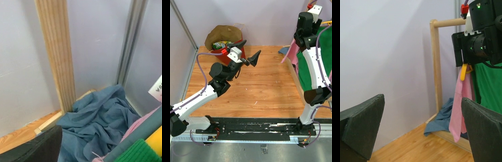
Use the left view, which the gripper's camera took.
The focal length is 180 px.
fingers to the rack at (55,52) forward along the approach axis: 21.6 cm
left or right from the fingertips to the rack at (55,52): left
